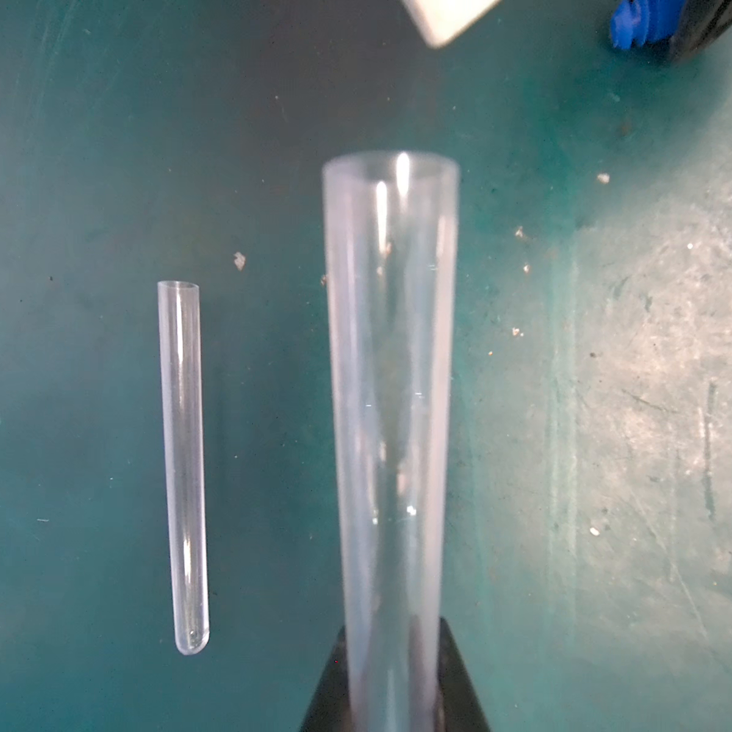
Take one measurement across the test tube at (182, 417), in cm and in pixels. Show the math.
Real span ≈ 15.6 cm
Opposite edges: (177, 282), (191, 653)
Span in the image = √((191 − 177)² + (653 − 282)²) = 371 px
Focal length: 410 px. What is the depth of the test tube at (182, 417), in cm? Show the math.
Distance from the camera = focal length × real span ÷ span in the image = 410 × 15.6 ÷ 371 = 17.2 cm
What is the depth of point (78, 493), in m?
0.194
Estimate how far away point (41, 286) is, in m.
0.189
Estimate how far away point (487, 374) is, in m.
0.153
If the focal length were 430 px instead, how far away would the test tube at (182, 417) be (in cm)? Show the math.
Distance from the camera = focal length × real span ÷ span in the image = 430 × 15.6 ÷ 371 = 18.1 cm
